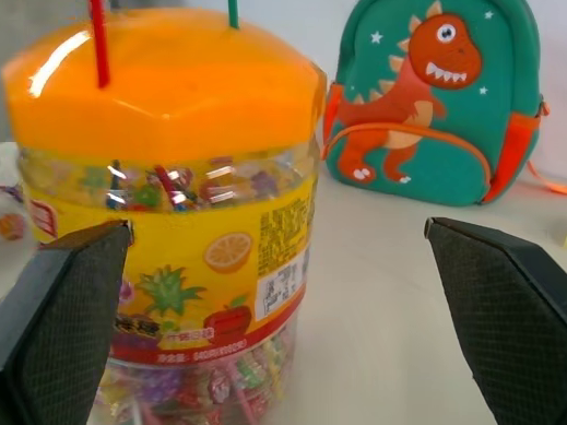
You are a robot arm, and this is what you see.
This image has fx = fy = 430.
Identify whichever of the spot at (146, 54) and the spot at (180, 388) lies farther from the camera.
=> spot at (180, 388)
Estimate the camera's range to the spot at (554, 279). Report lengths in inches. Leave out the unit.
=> 2.7
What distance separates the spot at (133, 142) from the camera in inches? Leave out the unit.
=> 5.3
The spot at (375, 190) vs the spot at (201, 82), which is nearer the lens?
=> spot at (201, 82)
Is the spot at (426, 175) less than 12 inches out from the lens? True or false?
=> False.
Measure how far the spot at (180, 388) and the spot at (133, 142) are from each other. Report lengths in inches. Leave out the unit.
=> 4.7
